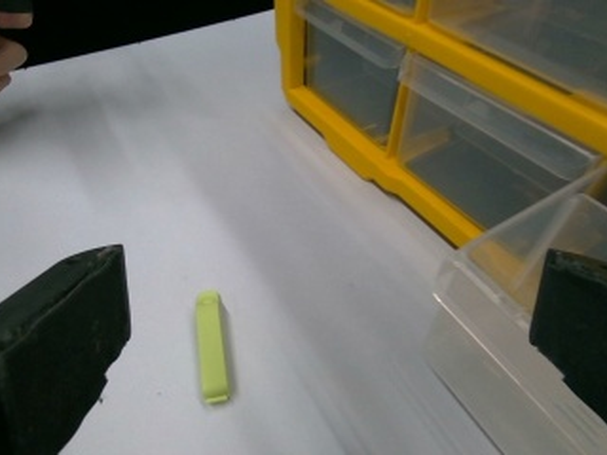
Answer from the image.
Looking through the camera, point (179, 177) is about 0.325 meters away.
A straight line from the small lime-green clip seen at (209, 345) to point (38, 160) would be 0.241 meters long.
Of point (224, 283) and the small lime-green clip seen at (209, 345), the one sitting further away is point (224, 283).
